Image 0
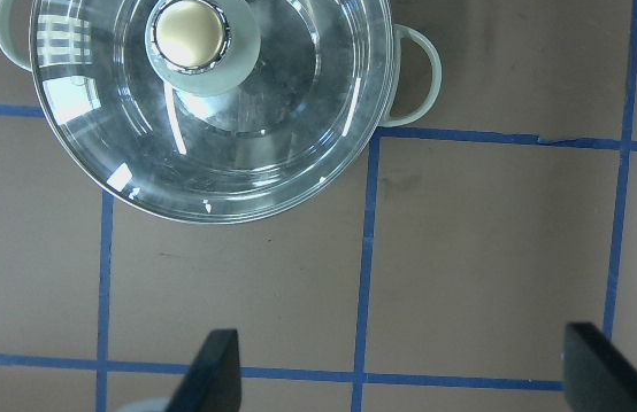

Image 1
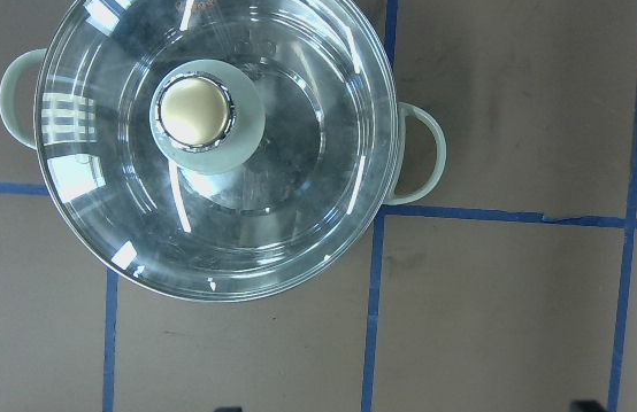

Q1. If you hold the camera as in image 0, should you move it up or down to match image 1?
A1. up

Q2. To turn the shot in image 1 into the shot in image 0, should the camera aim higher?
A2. no

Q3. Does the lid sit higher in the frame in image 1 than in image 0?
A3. no

